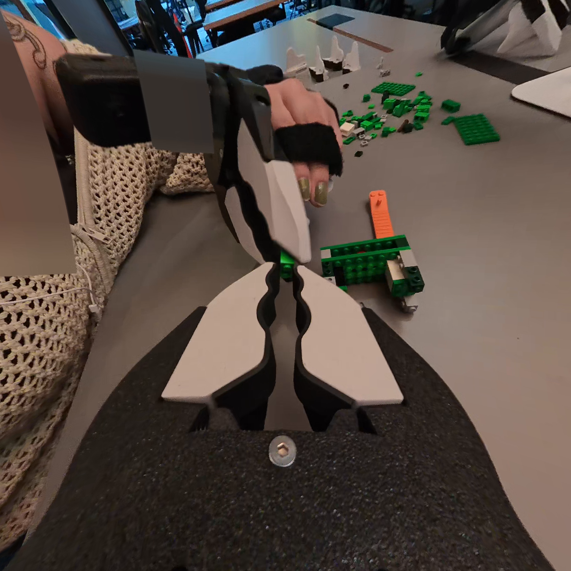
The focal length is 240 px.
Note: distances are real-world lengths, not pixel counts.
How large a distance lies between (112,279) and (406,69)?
1.982 feet

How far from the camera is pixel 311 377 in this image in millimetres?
69

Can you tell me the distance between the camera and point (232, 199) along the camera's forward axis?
179 millimetres

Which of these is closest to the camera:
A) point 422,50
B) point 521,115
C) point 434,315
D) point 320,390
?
point 320,390

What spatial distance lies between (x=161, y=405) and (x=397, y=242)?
176 millimetres

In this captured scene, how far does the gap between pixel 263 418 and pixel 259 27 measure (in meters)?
3.372

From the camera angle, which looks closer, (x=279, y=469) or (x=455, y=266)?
(x=279, y=469)

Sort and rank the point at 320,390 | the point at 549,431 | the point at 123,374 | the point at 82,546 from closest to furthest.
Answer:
the point at 82,546, the point at 320,390, the point at 549,431, the point at 123,374

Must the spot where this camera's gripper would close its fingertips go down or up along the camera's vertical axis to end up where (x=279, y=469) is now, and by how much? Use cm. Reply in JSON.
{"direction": "down", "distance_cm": 4.6}

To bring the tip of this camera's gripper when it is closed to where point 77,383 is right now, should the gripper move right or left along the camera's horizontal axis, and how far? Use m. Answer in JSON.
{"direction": "left", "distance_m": 0.198}

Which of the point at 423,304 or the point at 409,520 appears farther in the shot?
the point at 423,304

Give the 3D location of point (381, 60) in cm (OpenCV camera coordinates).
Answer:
(18.8, -44.2, 47.1)

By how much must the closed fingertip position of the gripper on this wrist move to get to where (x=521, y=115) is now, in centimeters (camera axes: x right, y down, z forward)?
(28.4, -19.5, 14.5)

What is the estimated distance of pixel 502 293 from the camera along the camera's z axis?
0.172 metres

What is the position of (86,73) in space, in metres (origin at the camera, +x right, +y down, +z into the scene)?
(-0.107, -0.113, 0.128)

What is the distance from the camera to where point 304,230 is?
5.14 inches

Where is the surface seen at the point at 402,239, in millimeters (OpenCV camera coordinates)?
(87, -34, 179)

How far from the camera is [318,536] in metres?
0.039

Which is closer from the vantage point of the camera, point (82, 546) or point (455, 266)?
point (82, 546)

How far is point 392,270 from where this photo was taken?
173mm

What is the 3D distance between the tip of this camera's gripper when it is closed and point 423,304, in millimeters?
113

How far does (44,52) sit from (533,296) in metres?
0.474

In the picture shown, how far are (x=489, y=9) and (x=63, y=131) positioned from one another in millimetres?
635

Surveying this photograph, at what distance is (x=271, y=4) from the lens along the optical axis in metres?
1.970

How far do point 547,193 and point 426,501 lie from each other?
29.6cm

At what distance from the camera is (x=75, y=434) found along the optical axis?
0.181 meters

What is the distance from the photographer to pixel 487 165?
0.252 m
